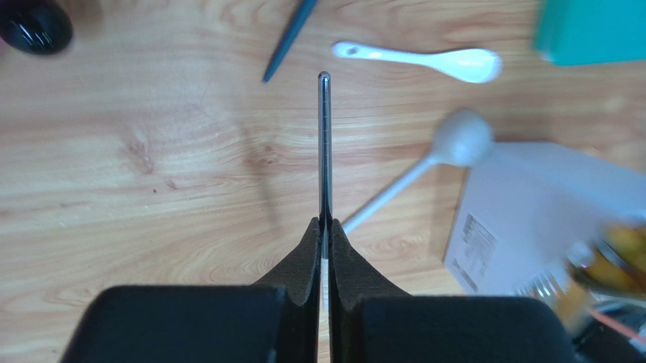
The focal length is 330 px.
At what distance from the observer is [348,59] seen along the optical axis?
242 mm

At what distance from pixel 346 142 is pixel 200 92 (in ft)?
0.384

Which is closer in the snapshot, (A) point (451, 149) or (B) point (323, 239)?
(B) point (323, 239)

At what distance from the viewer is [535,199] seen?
235 mm

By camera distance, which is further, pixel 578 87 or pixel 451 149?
pixel 578 87

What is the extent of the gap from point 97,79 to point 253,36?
0.105 m

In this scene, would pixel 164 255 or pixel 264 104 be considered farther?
pixel 164 255

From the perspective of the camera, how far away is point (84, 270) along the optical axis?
0.265 meters

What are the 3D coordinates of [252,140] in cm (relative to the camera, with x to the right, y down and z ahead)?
(-5.7, -3.4, 25.1)

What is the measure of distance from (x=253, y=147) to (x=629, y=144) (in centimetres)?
38.9

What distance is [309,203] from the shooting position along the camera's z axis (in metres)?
0.286

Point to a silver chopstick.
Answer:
[324,143]

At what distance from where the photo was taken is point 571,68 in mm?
289

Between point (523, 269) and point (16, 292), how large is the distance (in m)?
0.397

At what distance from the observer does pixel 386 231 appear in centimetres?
31.9

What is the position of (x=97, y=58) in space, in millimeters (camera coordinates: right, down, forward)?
(-146, -80, 206)

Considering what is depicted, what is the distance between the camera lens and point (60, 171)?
22.9 centimetres

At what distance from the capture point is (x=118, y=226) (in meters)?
0.256
